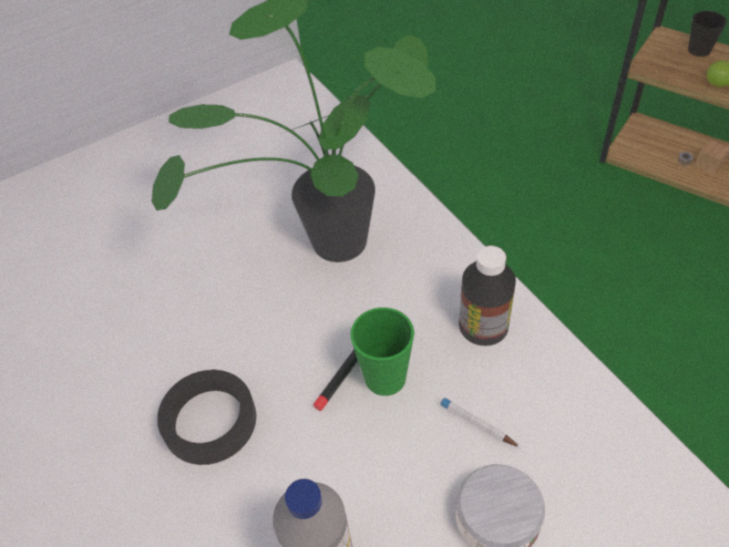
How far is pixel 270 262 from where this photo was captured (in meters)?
0.983

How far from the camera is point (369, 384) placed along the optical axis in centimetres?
83.8

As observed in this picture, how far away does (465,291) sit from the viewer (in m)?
0.829

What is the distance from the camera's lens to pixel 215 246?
1.005 m

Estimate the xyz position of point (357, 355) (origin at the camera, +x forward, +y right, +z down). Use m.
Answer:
(0.792, -0.007, 0.086)

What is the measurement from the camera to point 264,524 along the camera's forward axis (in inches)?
30.10

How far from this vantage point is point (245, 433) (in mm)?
811

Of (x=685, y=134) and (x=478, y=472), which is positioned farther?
(x=685, y=134)

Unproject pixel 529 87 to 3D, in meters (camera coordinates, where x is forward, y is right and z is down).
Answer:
(2.220, 0.487, -0.548)

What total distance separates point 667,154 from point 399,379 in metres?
1.451

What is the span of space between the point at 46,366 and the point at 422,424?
0.452 meters

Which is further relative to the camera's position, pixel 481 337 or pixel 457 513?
pixel 481 337

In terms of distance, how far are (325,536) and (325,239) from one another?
39.3 centimetres

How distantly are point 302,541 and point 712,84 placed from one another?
4.989 feet

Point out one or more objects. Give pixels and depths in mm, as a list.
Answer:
- cup [383, 341]: 849 mm
- can [499, 508]: 725 mm

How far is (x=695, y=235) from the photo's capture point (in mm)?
1829

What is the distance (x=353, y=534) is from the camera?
0.753 meters

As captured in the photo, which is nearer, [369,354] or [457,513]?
[457,513]
